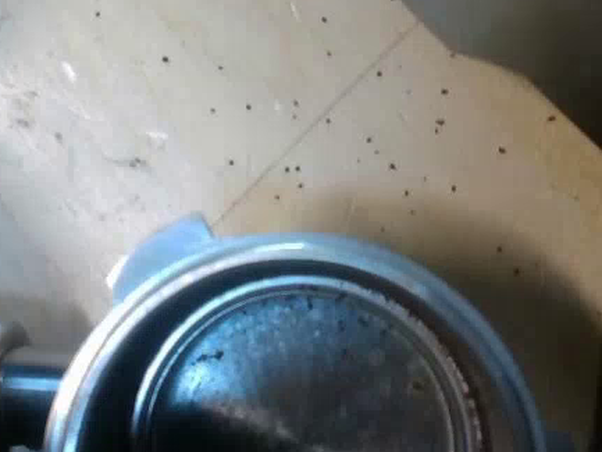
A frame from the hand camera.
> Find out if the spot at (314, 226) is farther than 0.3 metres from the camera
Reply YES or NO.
NO
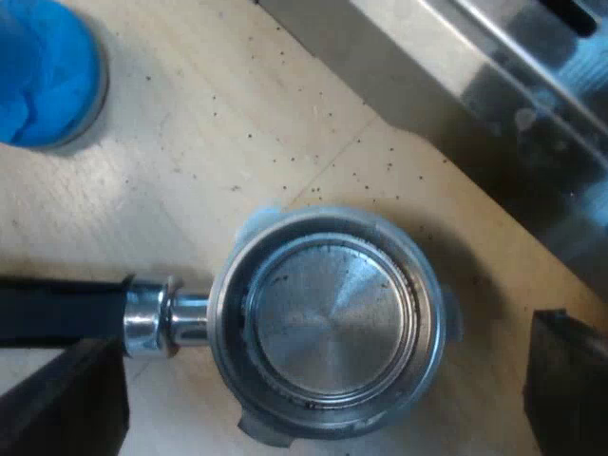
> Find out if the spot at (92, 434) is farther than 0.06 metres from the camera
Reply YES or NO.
YES
